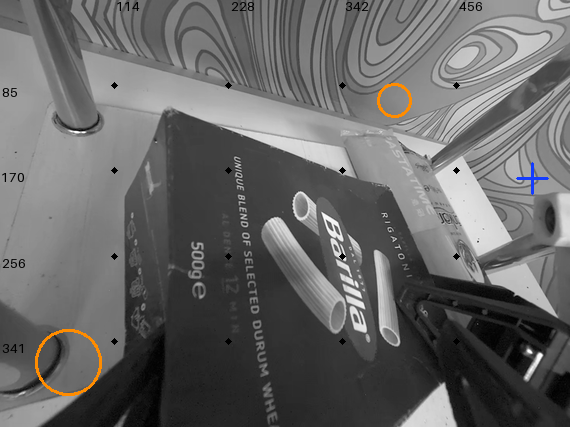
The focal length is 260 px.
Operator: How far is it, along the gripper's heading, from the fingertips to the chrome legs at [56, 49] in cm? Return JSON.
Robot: {"estimate_cm": 11.6}
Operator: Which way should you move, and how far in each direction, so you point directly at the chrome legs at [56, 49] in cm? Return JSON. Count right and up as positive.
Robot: {"right_cm": -14.9, "up_cm": 8.8}
